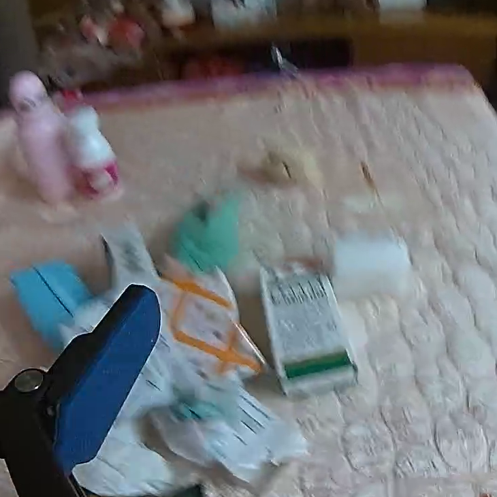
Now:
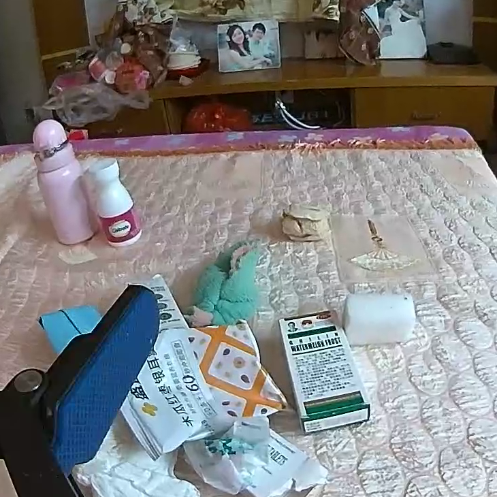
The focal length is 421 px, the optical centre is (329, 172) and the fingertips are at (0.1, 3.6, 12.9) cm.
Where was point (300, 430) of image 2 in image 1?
[279, 393]
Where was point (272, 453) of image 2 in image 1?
[246, 419]
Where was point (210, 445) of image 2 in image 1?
[175, 411]
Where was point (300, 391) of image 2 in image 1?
[280, 348]
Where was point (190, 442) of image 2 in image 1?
[155, 408]
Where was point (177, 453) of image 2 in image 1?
[143, 420]
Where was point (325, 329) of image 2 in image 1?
[309, 279]
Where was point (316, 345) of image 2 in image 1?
[299, 297]
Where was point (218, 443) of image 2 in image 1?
[184, 408]
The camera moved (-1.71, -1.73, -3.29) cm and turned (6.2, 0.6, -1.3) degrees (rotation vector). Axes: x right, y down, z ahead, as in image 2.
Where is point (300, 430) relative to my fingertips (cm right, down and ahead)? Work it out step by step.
In image 1: (279, 393)
Lens distortion: noticeable, but triangulation still works here
With the camera's turn undone = (279, 393) rotated by (-6.2, -0.6, 1.3) degrees = (265, 454)
Disparity in x = 265 - 300 = -35 px
Pixels from centre = 265 - 329 = -64 px
Depth = (focal length * move right - pixels from centre * move ahead) / disparity = (421 * (-1.71) - (-64) * (-3.29)) / (-35) = (-719.91 - 210.56) / (-35) = -930.47 / (-35) = 26.6 cm
Right of the camera: about -2.1 cm
Down from the camera: about 18.9 cm
From the fingertips = (right, down, depth) - fingertips = (-2.1, 18.9, 26.6) - (0.1, 3.6, 12.9) = (-2.2, 15.3, 13.7) cm
Between the fingers? no
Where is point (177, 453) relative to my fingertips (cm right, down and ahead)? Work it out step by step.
In image 1: (143, 420)
Lens distortion: too large to triangulate
Depth: about 23.4 cm
Right of the camera: about -10.7 cm
Down from the camera: about 19.8 cm
From the fingertips = (right, down, depth) - fingertips = (-10.7, 19.8, 23.4) - (0.1, 3.6, 12.9) = (-10.8, 16.2, 10.5) cm
Between the fingers? no
